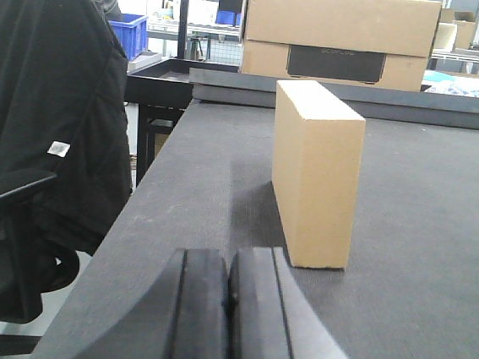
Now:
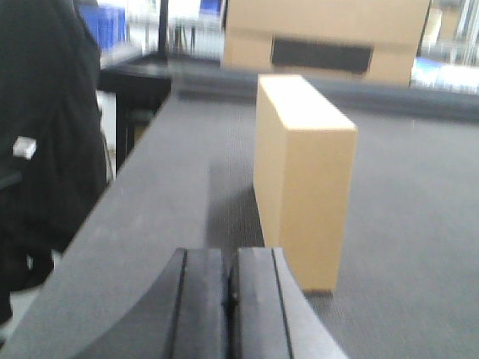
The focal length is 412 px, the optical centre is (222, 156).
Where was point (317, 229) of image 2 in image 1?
[330, 212]
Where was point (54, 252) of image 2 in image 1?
[82, 249]
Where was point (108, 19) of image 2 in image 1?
[131, 28]
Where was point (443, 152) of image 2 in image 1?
[454, 153]
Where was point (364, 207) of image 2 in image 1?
[375, 201]
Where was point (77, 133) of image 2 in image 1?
[105, 136]
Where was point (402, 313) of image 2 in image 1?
[407, 288]
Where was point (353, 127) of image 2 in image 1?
[362, 120]
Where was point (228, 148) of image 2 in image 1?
[248, 148]
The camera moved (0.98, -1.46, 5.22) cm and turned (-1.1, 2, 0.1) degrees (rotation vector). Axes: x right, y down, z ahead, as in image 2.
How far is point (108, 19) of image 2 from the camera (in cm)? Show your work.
Same point in image 1: (131, 28)
Lens distortion: small
With the camera's turn undone = (131, 28) rotated by (1.1, -2, -0.1) degrees = (115, 18)
Shift in x = 115 - 108 = 7 px, too small to triangulate
Depth by eye ≈ 173.3 cm
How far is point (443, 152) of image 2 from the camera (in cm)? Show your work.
Same point in image 1: (454, 153)
Lens distortion: small
With the camera's turn undone = (454, 153) rotated by (1.1, -2, -0.1) degrees = (435, 145)
Shift in x = 435 - 443 = -8 px, too small to triangulate
Depth by eye ≈ 78.6 cm
